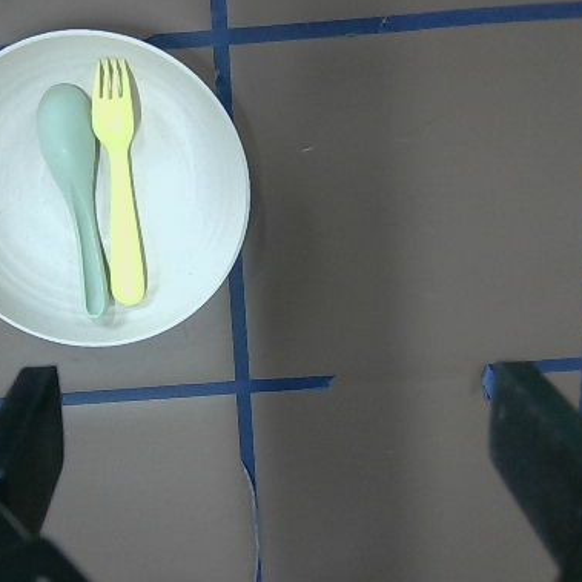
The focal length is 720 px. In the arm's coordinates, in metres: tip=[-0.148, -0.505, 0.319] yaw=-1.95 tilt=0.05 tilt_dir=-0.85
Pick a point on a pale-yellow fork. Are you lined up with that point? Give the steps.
Pale-yellow fork: at (120, 208)
Going straight down, the gripper lands at: (241, 201)
Offset right in the picture: about -0.076 m
Offset up in the picture: about -0.006 m
Picture right, in the arm's axes = (cos(yaw), sin(yaw)) = (cos(-1.95), sin(-1.95)) = (-0.370, -0.929)
Picture up, in the arm's axes = (-sin(yaw), cos(yaw)) = (0.929, -0.370)
Move = offset right * picture right + offset up * picture up = -0.076 * (-0.370, -0.929) + (-0.006) * (0.929, -0.370) = (0.023, 0.073) m
Target = tip + move = (-0.148, -0.505) + (0.023, 0.073) = (-0.125, -0.432) m
Length of the move = sqrt(0.023^2 + 0.073^2) = 0.077 m
Lined up (within 0.02 m)? 0.077 >= 0.02, so no
